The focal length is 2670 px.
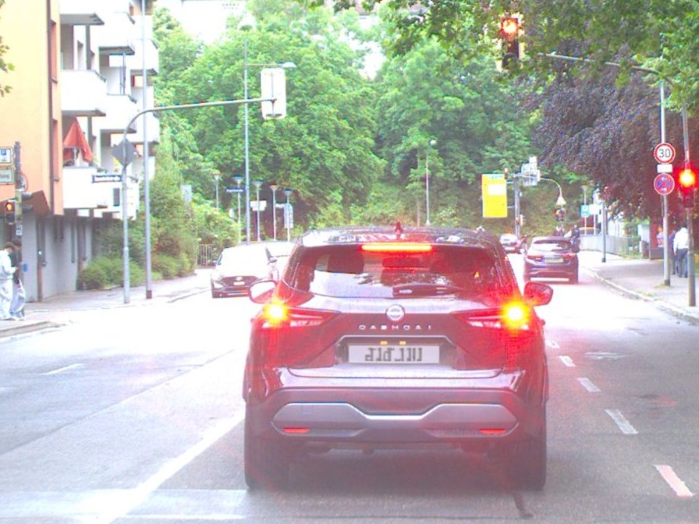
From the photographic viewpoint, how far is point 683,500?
15567mm

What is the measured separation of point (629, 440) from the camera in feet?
66.8

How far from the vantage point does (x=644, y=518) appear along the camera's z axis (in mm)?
14775

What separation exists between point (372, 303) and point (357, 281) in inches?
6.1

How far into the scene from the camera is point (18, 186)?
71710 millimetres

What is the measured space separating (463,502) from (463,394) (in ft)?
2.41

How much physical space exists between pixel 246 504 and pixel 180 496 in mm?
628

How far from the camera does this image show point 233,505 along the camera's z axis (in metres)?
15.5

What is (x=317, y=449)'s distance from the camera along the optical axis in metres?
15.3

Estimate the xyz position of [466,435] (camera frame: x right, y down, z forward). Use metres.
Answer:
(0.66, 0.98, 15.16)

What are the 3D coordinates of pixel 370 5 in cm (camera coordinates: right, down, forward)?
(36, -452, 4737)

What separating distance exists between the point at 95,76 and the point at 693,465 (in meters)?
60.1

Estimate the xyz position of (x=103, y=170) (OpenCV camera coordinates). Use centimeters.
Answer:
(-706, -261, 7728)

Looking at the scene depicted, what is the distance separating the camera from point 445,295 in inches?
598

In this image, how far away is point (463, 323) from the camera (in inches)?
594

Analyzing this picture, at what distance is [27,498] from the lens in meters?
16.0
